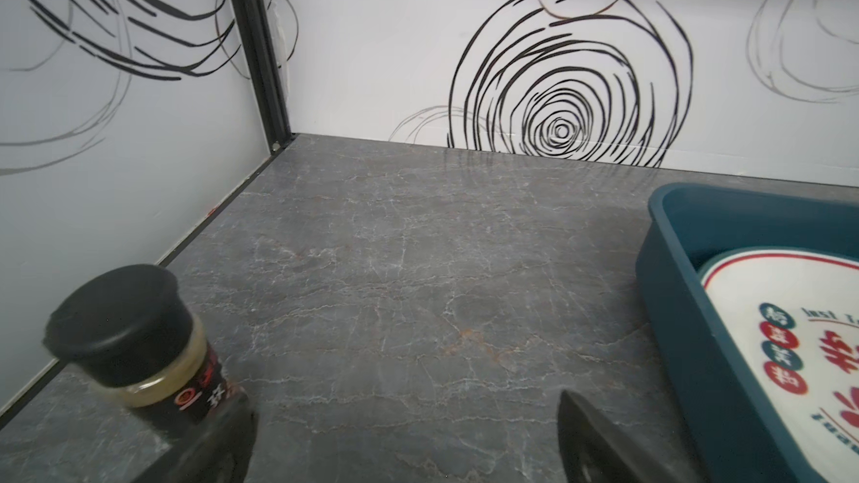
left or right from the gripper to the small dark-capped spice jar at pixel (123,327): left
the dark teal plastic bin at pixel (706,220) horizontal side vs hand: right
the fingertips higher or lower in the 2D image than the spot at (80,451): higher
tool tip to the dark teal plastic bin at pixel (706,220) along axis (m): 0.17
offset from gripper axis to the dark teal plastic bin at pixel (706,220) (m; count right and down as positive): 0.24, 0.03
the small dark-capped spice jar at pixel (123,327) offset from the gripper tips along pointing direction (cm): 3
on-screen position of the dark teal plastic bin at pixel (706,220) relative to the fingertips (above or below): above
